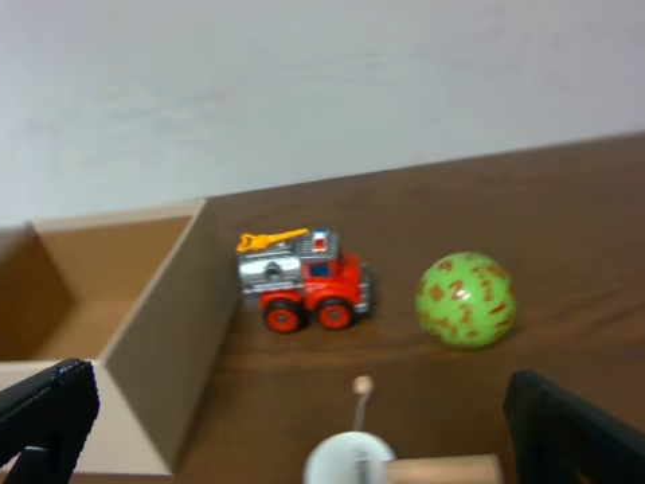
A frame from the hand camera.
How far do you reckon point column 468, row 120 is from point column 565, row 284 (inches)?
11.2 in.

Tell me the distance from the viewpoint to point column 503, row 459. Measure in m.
0.248 m.

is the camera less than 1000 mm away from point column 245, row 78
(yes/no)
Yes.

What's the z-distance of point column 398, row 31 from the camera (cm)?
51.3 cm.

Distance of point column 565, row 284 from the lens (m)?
0.362 m.

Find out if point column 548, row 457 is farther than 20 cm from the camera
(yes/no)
No.

